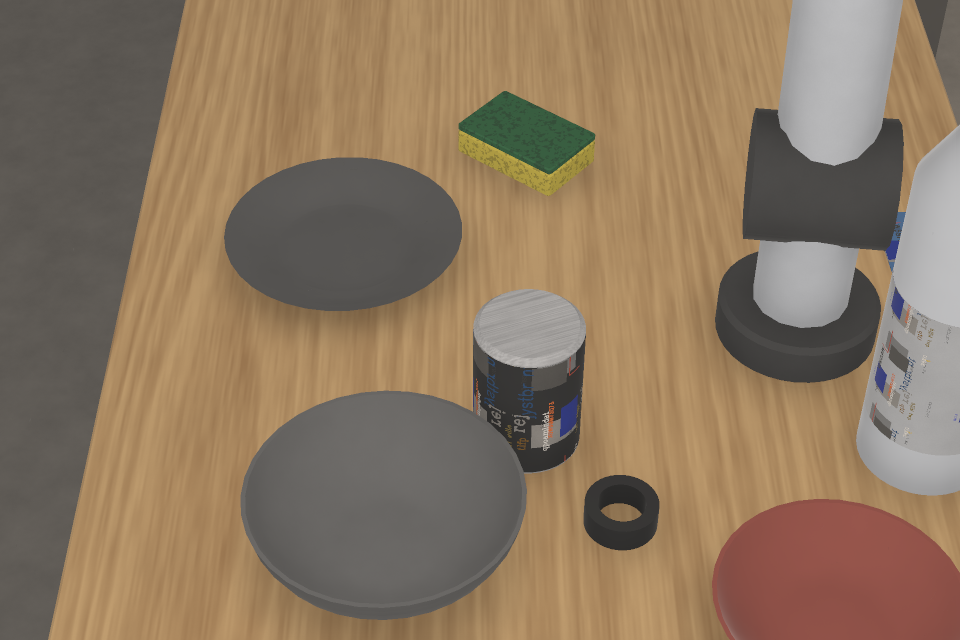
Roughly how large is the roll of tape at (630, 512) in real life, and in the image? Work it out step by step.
True size ≈ 4.8 cm
Endpoints: (584, 509), (658, 515)
Size in the image = sqrt((658 - 584)^2 + (515 - 509)^2) = 74 px
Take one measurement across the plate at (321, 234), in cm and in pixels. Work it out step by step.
True size ≈ 18.3 cm
Endpoints: (224, 234), (461, 234)
Size in the image = 461 - 224 = 237 px
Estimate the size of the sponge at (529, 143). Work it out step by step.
True size ≈ 10.3 cm
Endpoints: (471, 114), (581, 169)
Size in the image = sqrt((581 - 471)^2 + (169 - 114)^2) = 123 px
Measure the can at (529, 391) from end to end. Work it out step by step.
True size ≈ 12.5 cm
Endpoints: (529, 289), (529, 472)
Size in the image = 472 - 289 = 183 px
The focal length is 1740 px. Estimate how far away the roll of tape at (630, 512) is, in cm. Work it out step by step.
Distance = focal length * true size / size in the image = 1740 * 4.8 / 74 = 112.9 cm
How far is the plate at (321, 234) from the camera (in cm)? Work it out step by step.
Distance = focal length * true size / size in the image = 1740 * 18.3 / 237 = 134.4 cm
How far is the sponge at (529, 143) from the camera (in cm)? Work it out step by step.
Distance = focal length * true size / size in the image = 1740 * 10.3 / 123 = 145.7 cm
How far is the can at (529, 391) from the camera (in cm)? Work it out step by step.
Distance = focal length * true size / size in the image = 1740 * 12.5 / 183 = 118.9 cm
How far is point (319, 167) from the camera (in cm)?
140.2
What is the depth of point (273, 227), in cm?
136.4
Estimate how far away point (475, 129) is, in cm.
142.2
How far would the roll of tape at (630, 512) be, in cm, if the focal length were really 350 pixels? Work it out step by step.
Distance = focal length * true size / size in the image = 350 * 4.8 / 74 = 22.7 cm
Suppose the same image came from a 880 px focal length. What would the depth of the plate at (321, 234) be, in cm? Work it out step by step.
Distance = focal length * true size / size in the image = 880 * 18.3 / 237 = 67.9 cm
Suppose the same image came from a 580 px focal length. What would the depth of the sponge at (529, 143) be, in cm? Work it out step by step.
Distance = focal length * true size / size in the image = 580 * 10.3 / 123 = 48.6 cm
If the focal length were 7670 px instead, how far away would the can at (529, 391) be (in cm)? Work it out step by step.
Distance = focal length * true size / size in the image = 7670 * 12.5 / 183 = 523.9 cm
